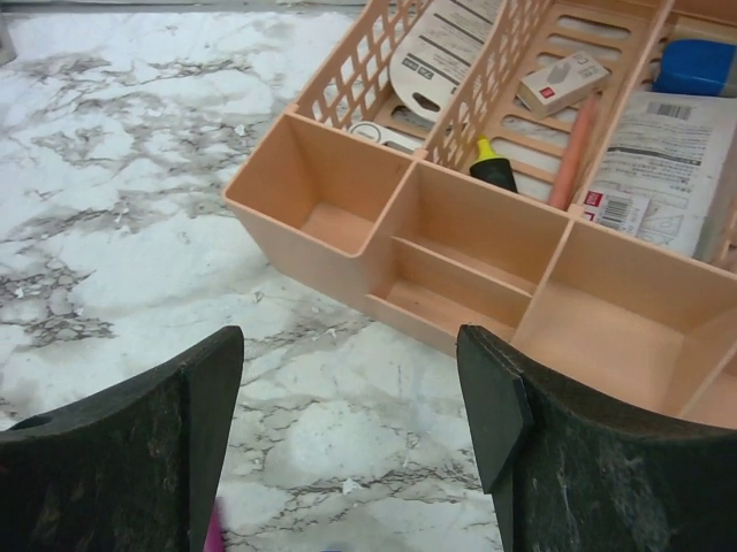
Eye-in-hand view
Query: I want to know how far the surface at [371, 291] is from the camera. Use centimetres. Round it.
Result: It's roughly 25 centimetres from the lens.
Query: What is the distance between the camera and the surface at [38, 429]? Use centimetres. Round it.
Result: About 7 centimetres from the camera.
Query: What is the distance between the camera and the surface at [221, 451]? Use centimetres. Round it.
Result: 13 centimetres from the camera.
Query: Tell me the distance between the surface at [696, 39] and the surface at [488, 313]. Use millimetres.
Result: roughly 256 millimetres
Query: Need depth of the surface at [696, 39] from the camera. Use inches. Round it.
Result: Looks like 13 inches.
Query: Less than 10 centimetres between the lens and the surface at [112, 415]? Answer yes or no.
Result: yes
